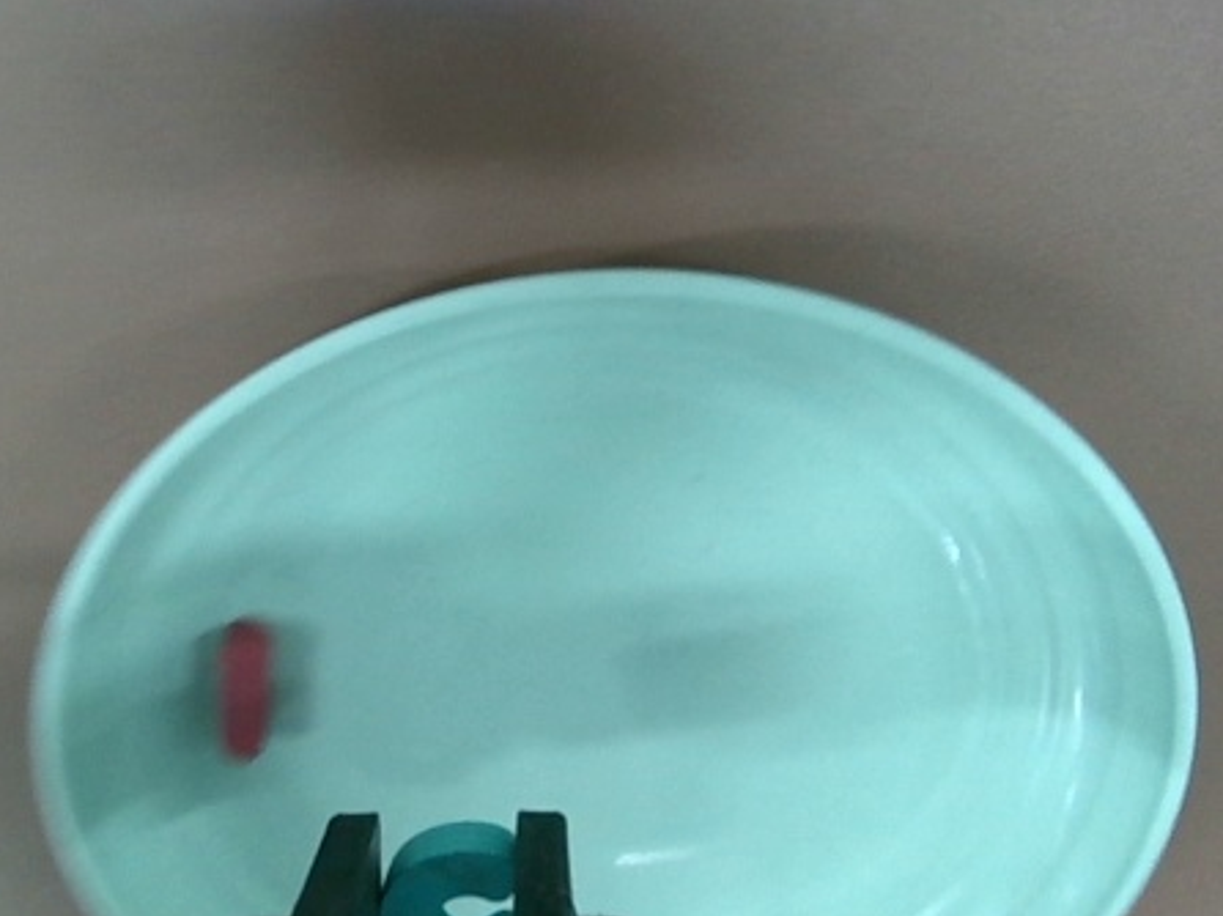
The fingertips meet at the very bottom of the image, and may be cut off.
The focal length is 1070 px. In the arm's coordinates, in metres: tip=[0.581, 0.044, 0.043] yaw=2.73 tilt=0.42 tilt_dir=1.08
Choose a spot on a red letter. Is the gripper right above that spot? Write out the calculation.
Red letter: pixel (245, 692)
Going straight down, the gripper lands at: (443, 874)
Offset right in the image: about -0.039 m
Offset up in the image: about 0.006 m
Image right, in the arm's axes = (cos(yaw), sin(yaw)) = (cos(2.73), sin(2.73)) = (-0.916, 0.400)
Image up, in the arm's axes = (-sin(yaw), cos(yaw)) = (-0.400, -0.916)
Move = offset right * image right + offset up * image up = -0.039 * (-0.916, 0.400) + 0.006 * (-0.400, -0.916) = (0.033, -0.021) m
Goal = tip + move = (0.581, 0.044) + (0.033, -0.021) = (0.614, 0.023) m
Distance to move = sqrt(0.033^2 + (-0.021)^2) = 0.039 m
Lined up (within 0.02 m)? 0.039 >= 0.02, so no
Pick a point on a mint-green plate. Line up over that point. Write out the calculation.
Mint-green plate: pixel (941, 492)
Going straight down, the gripper lands at: (443, 874)
Offset right in the image: about 0.082 m
Offset up in the image: about 0.045 m
Image right, in the arm's axes = (cos(yaw), sin(yaw)) = (cos(2.73), sin(2.73)) = (-0.916, 0.400)
Image up, in the arm's axes = (-sin(yaw), cos(yaw)) = (-0.400, -0.916)
Move = offset right * image right + offset up * image up = 0.082 * (-0.916, 0.400) + 0.045 * (-0.400, -0.916) = (-0.093, -0.008) m
Goal = tip + move = (0.581, 0.044) + (-0.093, -0.008) = (0.488, 0.036) m
Distance to move = sqrt((-0.093)^2 + (-0.008)^2) = 0.093 m
Lined up to begin with (within 0.02 m)? 0.093 >= 0.02, so no
